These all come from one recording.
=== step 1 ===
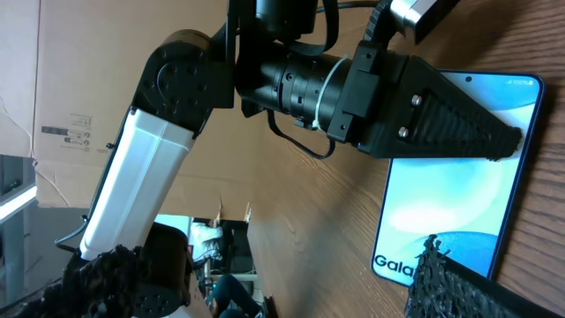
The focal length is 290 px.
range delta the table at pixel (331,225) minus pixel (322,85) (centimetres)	22.5
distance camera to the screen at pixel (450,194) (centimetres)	20.8
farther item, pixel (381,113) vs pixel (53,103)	pixel (53,103)
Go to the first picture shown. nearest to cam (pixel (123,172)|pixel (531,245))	pixel (531,245)
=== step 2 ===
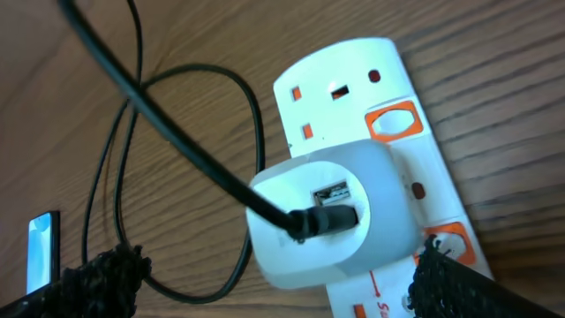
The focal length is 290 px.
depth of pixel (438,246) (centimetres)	11.2
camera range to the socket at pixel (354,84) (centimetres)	13.7
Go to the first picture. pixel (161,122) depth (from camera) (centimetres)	22.5
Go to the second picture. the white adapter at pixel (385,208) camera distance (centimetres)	9.3
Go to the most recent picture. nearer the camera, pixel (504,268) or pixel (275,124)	pixel (504,268)
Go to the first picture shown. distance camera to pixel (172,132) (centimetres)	23.0
